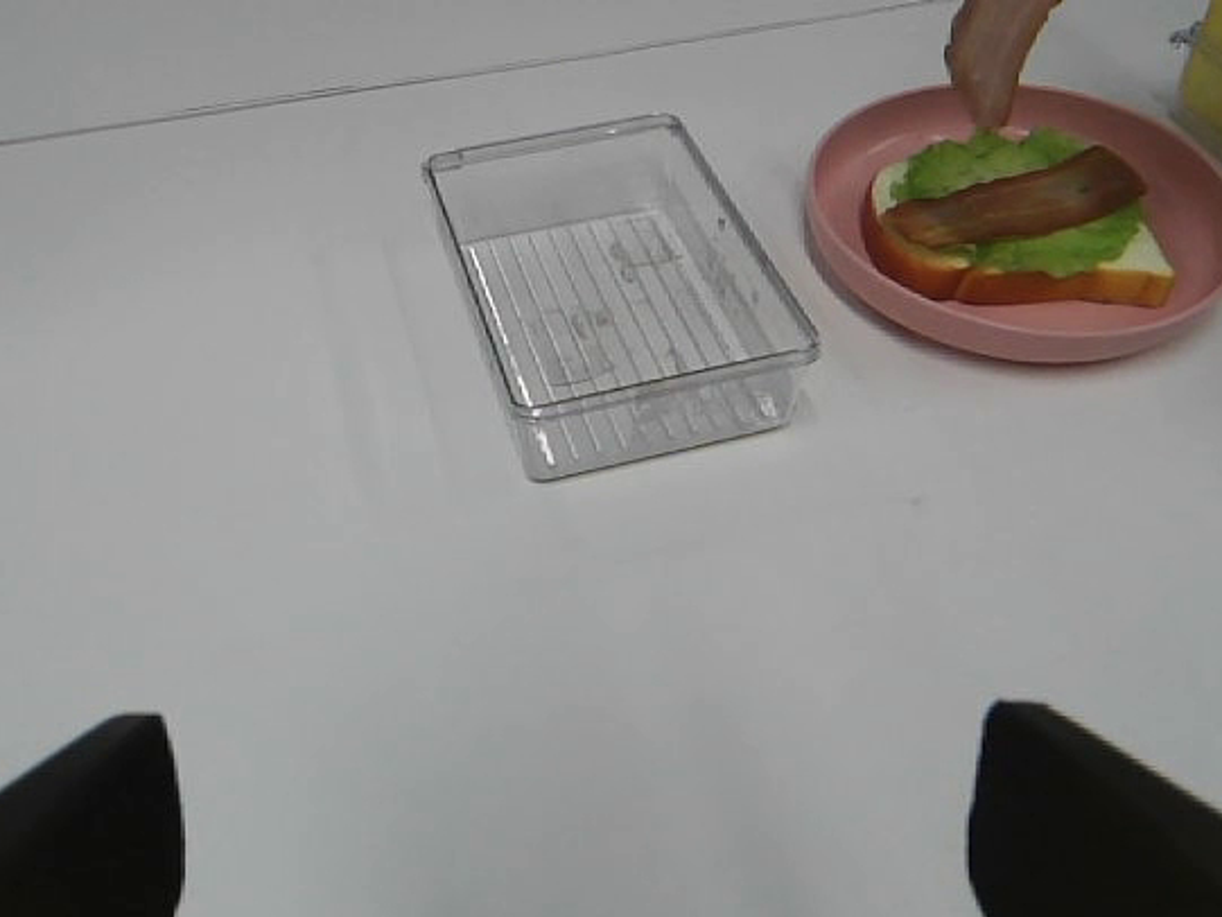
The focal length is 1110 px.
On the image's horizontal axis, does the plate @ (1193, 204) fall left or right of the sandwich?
Right
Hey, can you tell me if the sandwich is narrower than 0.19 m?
Yes
